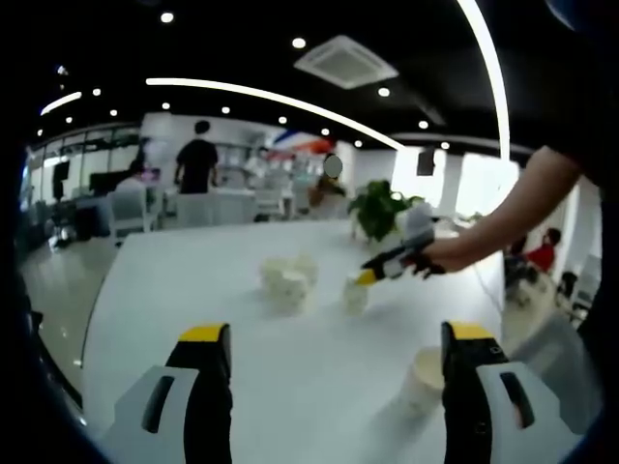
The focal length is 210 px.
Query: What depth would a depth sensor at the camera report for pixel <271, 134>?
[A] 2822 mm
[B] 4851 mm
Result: [B] 4851 mm
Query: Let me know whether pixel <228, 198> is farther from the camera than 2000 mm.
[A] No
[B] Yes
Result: [A] No
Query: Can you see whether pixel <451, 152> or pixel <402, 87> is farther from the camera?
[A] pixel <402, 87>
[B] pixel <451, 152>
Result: [B] pixel <451, 152>
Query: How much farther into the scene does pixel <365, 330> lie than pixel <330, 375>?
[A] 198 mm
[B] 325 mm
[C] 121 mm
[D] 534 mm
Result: [C] 121 mm
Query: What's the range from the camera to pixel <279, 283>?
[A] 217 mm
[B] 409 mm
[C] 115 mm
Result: [B] 409 mm
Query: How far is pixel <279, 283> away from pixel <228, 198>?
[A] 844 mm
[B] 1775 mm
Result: [A] 844 mm
